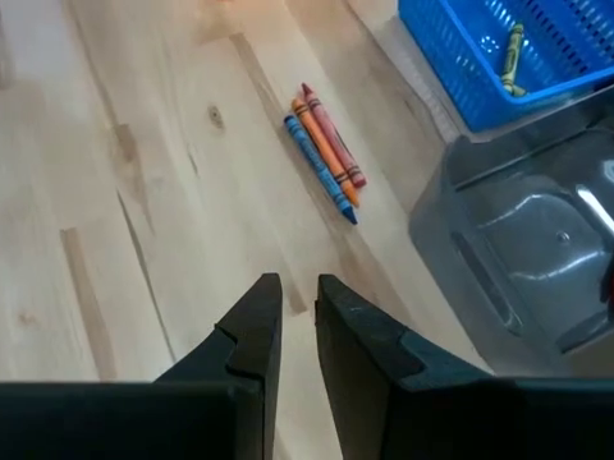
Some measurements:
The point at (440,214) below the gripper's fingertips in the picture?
No.
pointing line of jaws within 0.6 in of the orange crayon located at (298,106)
no
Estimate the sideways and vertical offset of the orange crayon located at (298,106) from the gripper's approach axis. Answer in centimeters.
It's 1.2 cm right and 3.1 cm up in the gripper's frame.
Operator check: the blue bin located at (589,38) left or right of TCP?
Right, as far as I can tell.
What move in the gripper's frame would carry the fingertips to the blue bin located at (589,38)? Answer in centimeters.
In the end effector's own frame, reaching the blue bin located at (589,38) takes a move of 21.5 cm right, 7.7 cm up and 22.2 cm forward.
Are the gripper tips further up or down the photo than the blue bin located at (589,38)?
In the photo, the gripper tips appear further down.
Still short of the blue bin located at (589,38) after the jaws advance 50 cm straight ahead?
no
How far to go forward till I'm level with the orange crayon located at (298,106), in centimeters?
Roughly 21.6 cm ahead of the tips.
